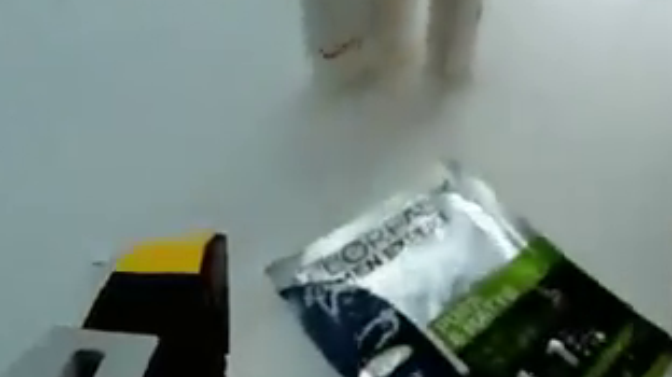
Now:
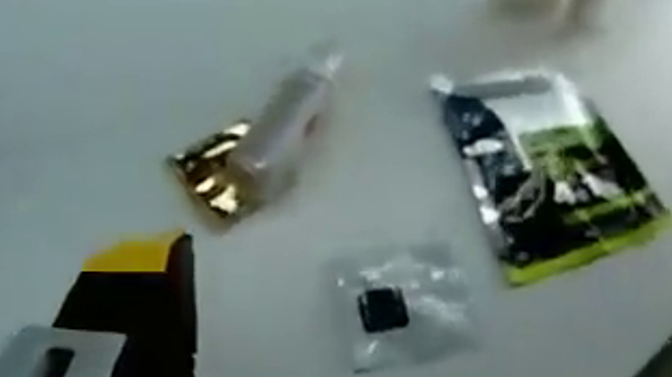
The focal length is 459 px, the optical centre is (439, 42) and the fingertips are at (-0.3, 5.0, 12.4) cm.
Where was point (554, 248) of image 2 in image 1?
out of view
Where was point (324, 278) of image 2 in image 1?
out of view
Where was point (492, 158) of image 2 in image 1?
out of view
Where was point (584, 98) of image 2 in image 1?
[499, 206]
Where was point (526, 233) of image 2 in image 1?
out of view
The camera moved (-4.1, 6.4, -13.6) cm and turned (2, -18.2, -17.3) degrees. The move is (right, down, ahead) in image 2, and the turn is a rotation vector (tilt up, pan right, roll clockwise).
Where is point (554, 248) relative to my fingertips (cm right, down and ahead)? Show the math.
Same point in image 1: out of view, so can't triangulate
Depth by eye ≈ 23.5 cm
Right of the camera ≈ 6.5 cm
Down from the camera ≈ 11.6 cm
Offset = (right, down, depth) − fingertips = (6.5, 11.6, 23.5) − (-0.3, 5.0, 12.4) = (6.8, 6.6, 11.1) cm
Would the fingertips close on that exact spot? no
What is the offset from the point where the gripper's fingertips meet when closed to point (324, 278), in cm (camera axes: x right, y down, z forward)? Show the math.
Same point in image 1: out of view, so can't triangulate
Depth by eye ≈ 20.6 cm
Right of the camera ≈ -5.9 cm
Down from the camera ≈ 12.0 cm
Offset = (right, down, depth) − fingertips = (-5.9, 12.0, 20.6) − (-0.3, 5.0, 12.4) = (-5.6, 7.0, 8.2) cm
Would the fingertips close on that exact spot? no
